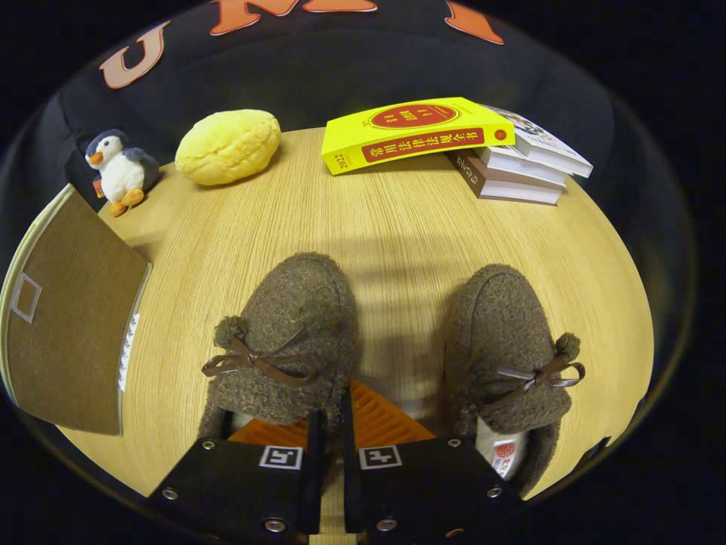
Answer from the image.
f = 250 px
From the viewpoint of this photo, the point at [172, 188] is 34.4cm away.
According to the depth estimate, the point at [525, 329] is 12.1cm from the camera.
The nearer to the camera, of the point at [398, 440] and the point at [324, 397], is the point at [398, 440].
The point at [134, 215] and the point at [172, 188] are 10.0cm apart.
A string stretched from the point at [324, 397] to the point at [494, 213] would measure 29.1cm.
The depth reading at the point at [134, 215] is 31.0cm.
